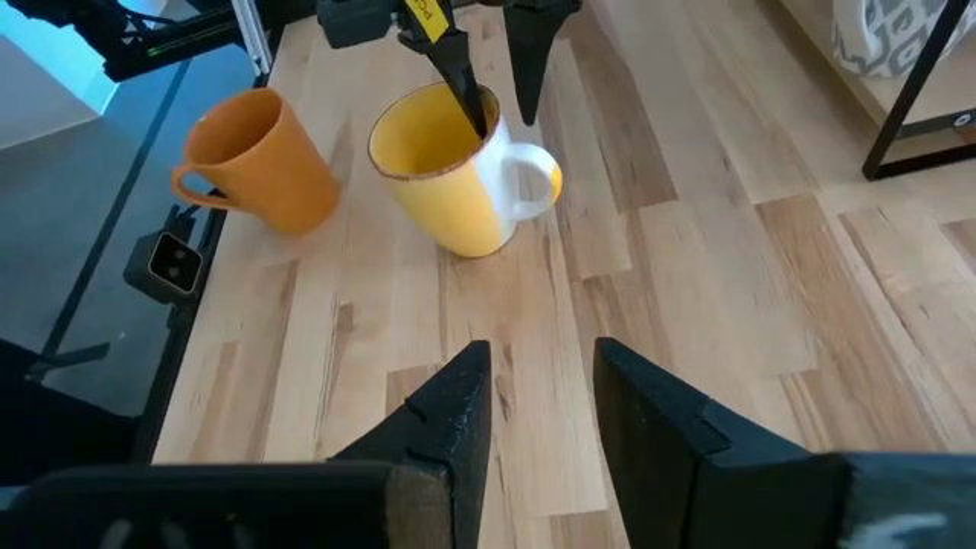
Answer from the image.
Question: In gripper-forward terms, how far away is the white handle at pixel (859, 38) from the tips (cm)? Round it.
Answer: About 22 cm along the axis.

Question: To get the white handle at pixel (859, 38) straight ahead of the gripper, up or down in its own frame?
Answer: It's up.

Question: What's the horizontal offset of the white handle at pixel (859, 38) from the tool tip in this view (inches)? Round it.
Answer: Close to 8 in right.

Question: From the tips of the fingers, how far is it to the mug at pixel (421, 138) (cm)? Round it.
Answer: About 26 cm.

